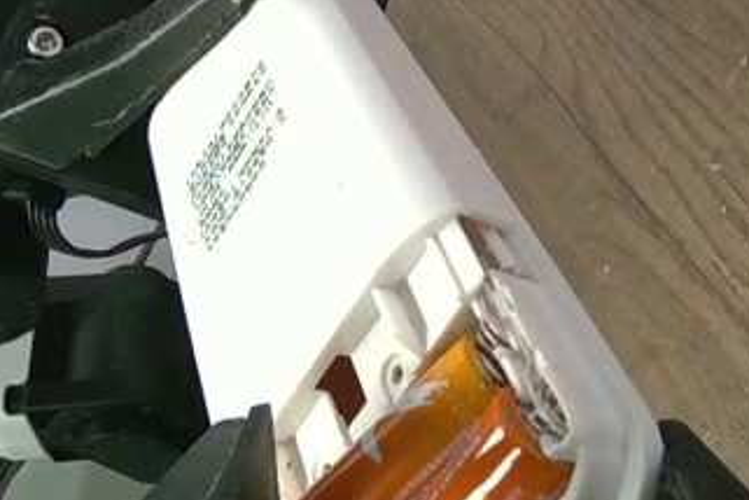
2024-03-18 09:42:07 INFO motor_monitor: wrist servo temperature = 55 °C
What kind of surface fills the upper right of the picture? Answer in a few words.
A brown wood-grain surface
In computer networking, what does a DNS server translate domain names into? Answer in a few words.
IP addresses
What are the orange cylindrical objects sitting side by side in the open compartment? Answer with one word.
Batteries
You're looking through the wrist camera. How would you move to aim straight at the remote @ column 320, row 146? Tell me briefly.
That's 2.3 cm to the left and 1.9 cm up.
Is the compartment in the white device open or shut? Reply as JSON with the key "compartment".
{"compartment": "open"}
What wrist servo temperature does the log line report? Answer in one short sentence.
The wrist servo temperature is 55 °C.
